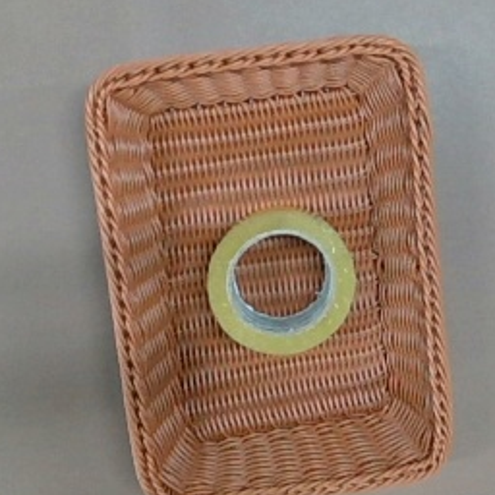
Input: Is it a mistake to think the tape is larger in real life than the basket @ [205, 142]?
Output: yes
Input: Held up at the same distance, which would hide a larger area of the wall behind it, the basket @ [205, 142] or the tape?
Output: the basket
